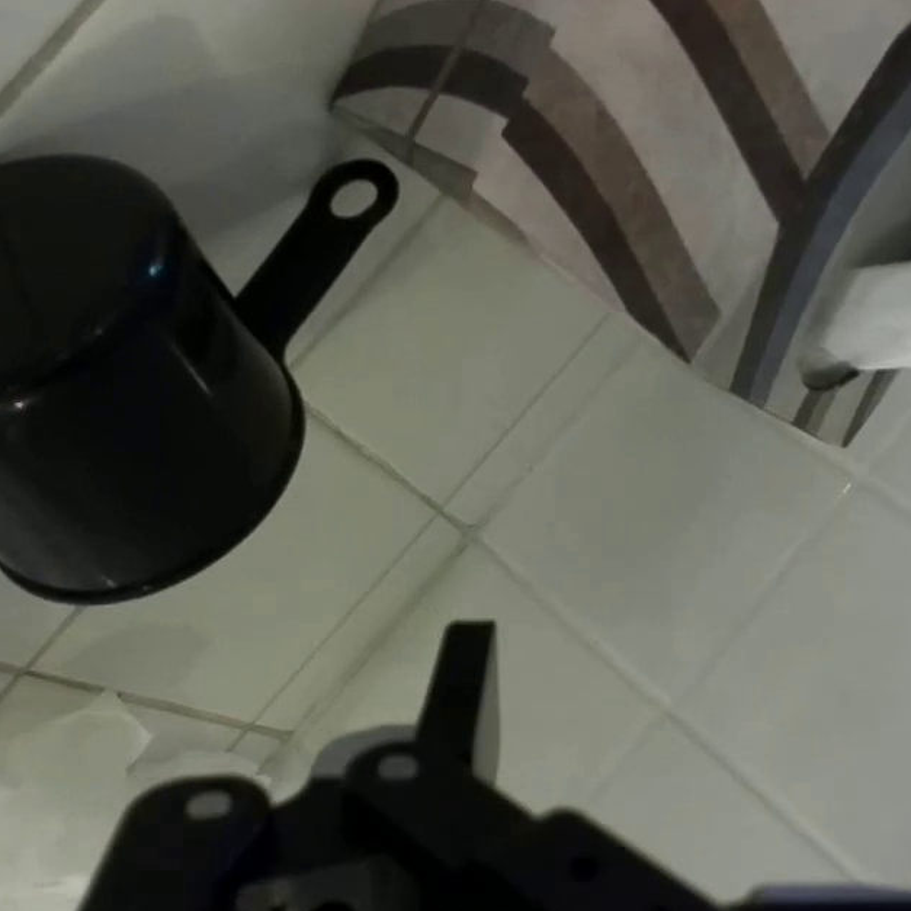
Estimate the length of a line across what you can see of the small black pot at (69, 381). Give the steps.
Actual size ≈ 9.3 cm
Edge pixels: (101, 603), (105, 159)
Size in pixels = √((105 - 101)² + (603 - 159)²) = 444 px
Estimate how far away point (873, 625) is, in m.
0.385
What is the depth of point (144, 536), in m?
0.221
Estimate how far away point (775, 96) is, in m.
0.214
